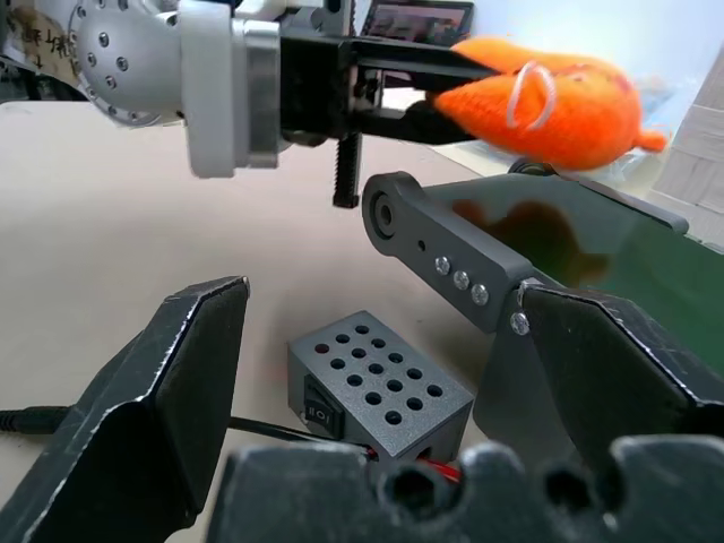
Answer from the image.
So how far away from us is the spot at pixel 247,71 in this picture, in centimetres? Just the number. 15.0
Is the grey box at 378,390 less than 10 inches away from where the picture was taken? Yes.
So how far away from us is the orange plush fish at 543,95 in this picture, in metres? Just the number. 0.144
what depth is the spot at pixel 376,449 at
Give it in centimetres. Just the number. 14.0
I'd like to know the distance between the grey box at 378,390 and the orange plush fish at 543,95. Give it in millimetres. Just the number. 112
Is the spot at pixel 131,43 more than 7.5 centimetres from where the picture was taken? Yes.
